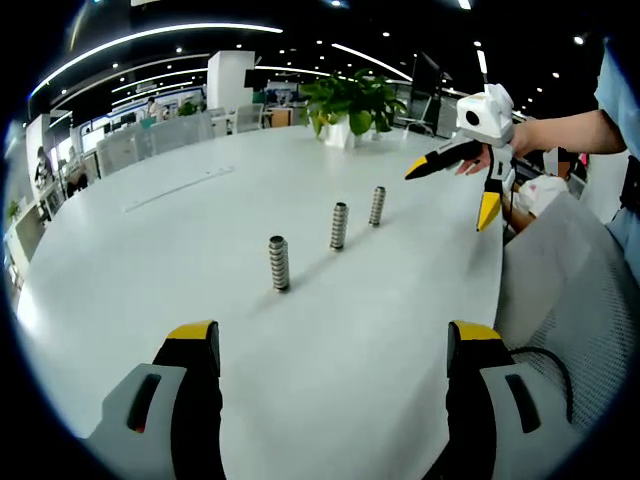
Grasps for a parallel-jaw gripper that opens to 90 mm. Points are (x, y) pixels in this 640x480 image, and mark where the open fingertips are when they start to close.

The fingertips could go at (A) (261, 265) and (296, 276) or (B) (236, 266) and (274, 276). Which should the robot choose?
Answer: A

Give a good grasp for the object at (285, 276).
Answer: [[261, 262], [300, 272]]

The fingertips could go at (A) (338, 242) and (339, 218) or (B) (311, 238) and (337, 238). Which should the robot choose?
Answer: A

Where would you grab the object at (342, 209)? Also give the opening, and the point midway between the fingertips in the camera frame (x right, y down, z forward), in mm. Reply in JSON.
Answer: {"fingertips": [[317, 237], [358, 222]], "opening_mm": 58, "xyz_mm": [12, -5, 234]}

